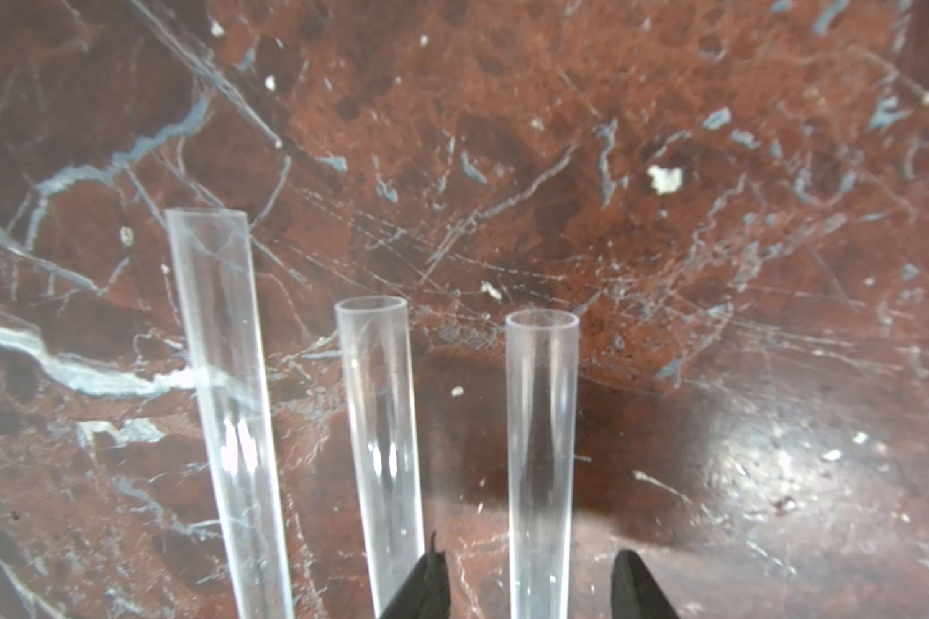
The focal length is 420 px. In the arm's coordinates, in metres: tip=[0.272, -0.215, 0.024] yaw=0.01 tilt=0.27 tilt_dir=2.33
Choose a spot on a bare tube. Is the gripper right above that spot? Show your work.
Bare tube: pixel (541, 433)
Spot straight below the gripper: (538, 527)
Gap right in the picture ≈ 0.000 m
Gap up in the picture ≈ 0.027 m
Picture right, in the arm's axes = (cos(yaw), sin(yaw)) = (cos(0.01), sin(0.01)) = (1.000, 0.010)
Picture up, in the arm's axes = (-sin(yaw), cos(yaw)) = (-0.010, 1.000)
Move = gap right · picture right + gap up · picture up = 0.000 · (1.000, 0.010) + 0.027 · (-0.010, 1.000) = (0.000, 0.027) m
Goal = tip + move = (0.272, -0.215) + (0.000, 0.027) = (0.272, -0.188) m
Length of the move = √(0.000² + 0.027²) = 0.027 m
Lined up (within 0.02 m)? 0.027 ≥ 0.02, so no
